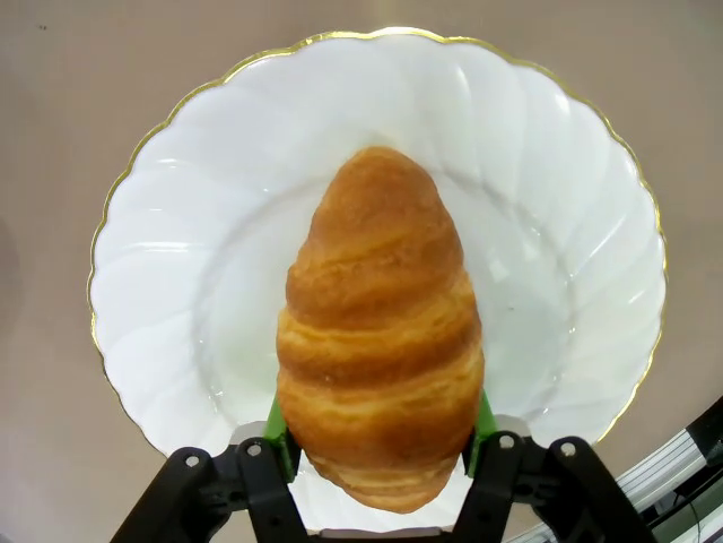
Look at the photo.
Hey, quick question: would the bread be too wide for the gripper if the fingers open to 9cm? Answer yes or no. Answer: no
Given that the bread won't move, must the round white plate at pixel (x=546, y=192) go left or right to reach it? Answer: left
